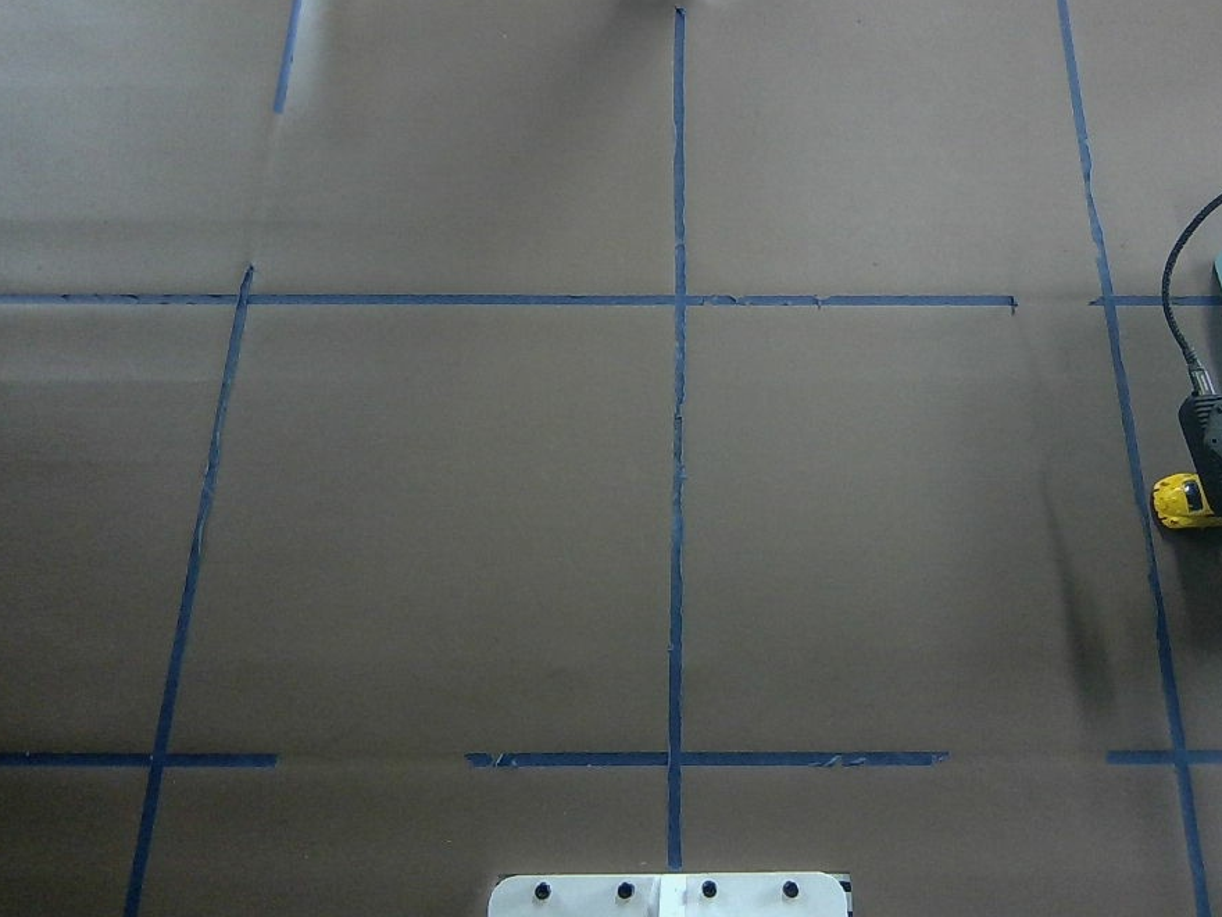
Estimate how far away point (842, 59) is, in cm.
99.4
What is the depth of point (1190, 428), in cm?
67.3
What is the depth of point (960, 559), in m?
0.817
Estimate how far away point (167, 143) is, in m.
0.949
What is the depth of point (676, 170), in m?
0.945
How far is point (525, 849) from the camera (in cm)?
73.3
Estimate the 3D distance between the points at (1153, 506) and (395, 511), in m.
0.642
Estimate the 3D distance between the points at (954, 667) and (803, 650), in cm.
12.3
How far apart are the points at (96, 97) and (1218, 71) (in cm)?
113.6
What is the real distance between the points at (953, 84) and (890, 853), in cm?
72.2
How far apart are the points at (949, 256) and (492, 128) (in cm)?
46.5
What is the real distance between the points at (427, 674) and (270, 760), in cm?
13.3
